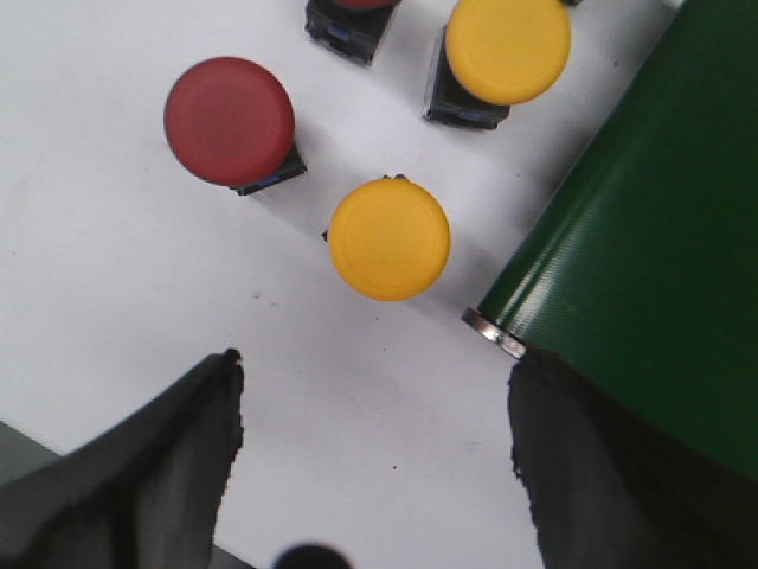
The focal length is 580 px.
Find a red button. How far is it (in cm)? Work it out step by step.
Location: (230, 117)
Edges: (208, 59), (250, 183)
Span in pixels = sqrt((250 - 208)**2 + (183 - 59)**2) = 131 px
Actual span ~ 3.8 cm
Depth = focal length * actual span / span in pixels = 580 * 3.8 / 131 = 16.8 cm
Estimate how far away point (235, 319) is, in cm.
25.6
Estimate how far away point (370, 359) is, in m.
0.262
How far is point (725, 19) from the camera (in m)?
0.187
